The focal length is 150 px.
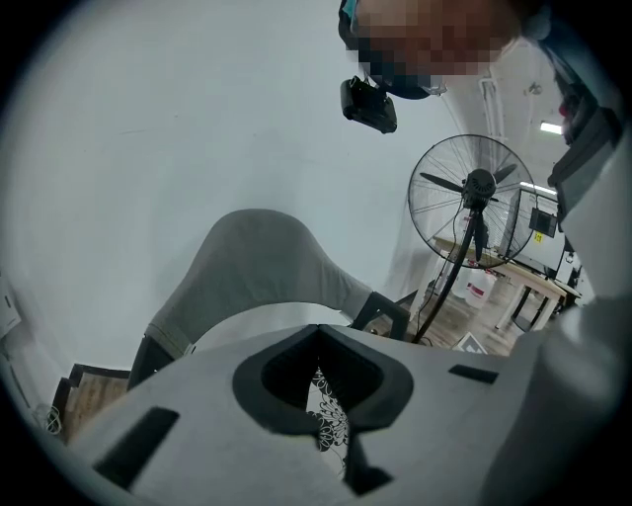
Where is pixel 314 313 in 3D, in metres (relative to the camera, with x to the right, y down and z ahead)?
(-0.020, 0.321, 0.741)

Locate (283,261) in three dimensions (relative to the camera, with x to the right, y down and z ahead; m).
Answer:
(-0.098, 0.027, 0.416)

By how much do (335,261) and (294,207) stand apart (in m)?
0.320

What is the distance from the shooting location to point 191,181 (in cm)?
31.6

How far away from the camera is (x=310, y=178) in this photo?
503mm

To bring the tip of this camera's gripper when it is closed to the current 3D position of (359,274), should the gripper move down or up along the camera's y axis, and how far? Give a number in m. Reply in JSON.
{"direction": "down", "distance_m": 0.075}

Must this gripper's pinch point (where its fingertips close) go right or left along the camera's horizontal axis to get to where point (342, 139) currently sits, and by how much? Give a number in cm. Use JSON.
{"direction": "right", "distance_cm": 8.7}

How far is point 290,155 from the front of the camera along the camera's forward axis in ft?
1.442

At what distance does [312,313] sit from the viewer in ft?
2.407

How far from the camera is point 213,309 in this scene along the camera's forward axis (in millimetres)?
299

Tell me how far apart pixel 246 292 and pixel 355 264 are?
1.862 ft

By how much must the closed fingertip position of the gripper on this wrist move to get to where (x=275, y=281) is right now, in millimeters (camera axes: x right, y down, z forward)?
(-131, 30, 302)

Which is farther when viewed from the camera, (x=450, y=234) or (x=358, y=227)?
(x=450, y=234)

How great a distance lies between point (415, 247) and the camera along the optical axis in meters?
1.150

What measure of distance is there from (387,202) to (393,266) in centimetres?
49.6

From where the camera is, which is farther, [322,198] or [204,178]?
[322,198]

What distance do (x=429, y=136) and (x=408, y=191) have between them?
56.4 centimetres

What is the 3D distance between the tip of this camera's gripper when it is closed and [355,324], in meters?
0.362

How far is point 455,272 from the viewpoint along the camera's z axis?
2.043 ft

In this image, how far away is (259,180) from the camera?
1.372 ft

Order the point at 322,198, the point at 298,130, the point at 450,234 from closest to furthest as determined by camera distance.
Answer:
the point at 298,130 < the point at 322,198 < the point at 450,234

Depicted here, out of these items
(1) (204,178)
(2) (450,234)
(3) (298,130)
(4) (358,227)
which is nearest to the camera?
(1) (204,178)

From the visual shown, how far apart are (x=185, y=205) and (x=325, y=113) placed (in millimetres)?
565

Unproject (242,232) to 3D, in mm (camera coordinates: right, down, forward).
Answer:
(-189, -48, 347)

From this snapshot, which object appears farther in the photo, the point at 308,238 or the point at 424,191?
the point at 424,191

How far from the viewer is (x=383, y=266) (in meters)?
0.950

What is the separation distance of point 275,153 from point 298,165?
0.089m
